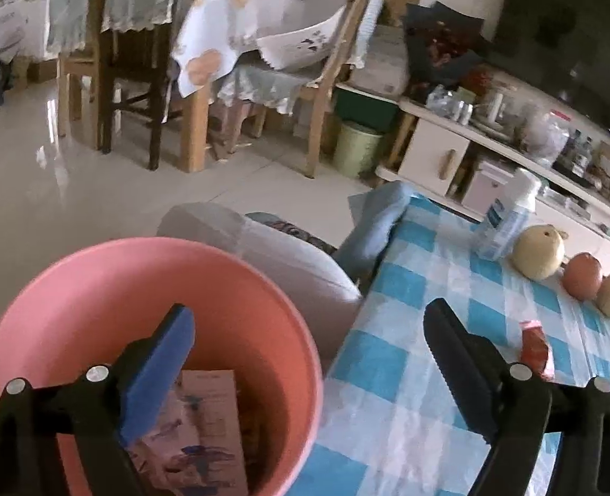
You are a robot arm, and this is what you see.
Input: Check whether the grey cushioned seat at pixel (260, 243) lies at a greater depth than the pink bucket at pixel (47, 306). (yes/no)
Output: yes
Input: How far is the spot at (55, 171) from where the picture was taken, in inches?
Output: roughly 43.3 inches
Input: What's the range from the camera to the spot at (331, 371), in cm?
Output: roughly 24.2 centimetres
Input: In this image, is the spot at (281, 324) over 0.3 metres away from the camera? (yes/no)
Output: no
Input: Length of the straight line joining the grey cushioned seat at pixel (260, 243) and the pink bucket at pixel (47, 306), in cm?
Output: roughly 20.7 centimetres
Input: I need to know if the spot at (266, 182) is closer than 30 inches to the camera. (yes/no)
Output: no
